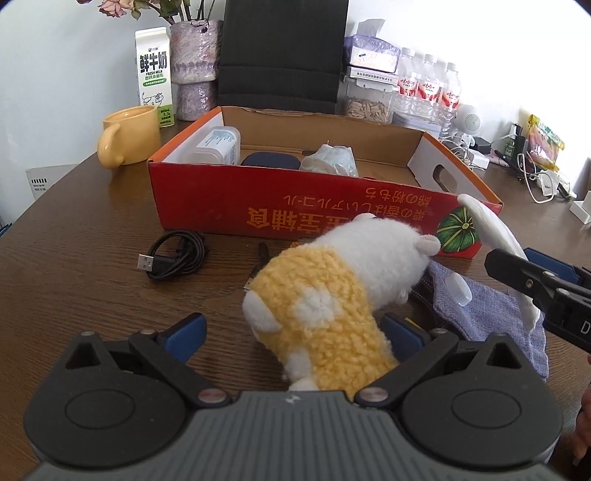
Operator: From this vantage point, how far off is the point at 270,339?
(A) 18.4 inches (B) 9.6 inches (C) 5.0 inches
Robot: C
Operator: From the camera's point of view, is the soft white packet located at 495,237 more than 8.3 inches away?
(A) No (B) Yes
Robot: A
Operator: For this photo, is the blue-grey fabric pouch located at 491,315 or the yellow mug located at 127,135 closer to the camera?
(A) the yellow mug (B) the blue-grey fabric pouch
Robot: B
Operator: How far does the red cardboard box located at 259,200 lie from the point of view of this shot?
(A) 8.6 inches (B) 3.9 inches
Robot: A
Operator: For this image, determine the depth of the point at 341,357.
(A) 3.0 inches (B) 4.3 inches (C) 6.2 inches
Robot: B
